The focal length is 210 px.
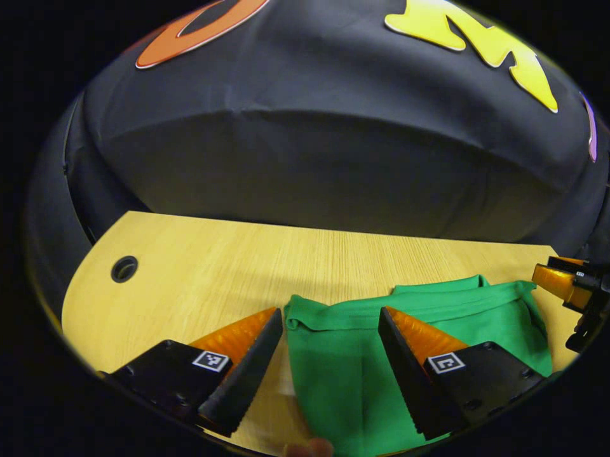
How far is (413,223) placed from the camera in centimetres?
26.5

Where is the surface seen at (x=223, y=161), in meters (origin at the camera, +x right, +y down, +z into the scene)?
(-0.109, -0.097, 0.236)

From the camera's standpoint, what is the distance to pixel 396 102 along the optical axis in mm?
164

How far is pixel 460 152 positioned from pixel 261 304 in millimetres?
303

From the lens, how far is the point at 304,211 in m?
0.275

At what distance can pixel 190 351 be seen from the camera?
0.071m

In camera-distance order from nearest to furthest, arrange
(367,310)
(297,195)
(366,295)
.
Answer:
(367,310)
(366,295)
(297,195)

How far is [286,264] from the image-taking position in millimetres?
230

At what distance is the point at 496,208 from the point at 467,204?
72 mm

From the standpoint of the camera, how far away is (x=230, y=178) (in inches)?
9.94

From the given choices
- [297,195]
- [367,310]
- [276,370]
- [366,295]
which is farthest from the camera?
[297,195]

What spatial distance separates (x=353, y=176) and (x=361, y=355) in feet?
0.715

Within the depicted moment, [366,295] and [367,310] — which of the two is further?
[366,295]

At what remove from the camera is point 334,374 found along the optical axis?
0.409 ft

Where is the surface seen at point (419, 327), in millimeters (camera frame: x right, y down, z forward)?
(70, 73, 101)

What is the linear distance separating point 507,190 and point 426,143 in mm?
180

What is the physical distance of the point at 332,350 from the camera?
14.4 cm

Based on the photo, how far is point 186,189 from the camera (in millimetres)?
269

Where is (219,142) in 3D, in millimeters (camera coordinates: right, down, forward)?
(-112, -121, 219)

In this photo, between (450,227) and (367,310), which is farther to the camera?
(450,227)

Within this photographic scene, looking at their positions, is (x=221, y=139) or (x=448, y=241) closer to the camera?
(x=221, y=139)

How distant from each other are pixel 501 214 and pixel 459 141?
0.192m

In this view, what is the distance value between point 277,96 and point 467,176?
264 millimetres
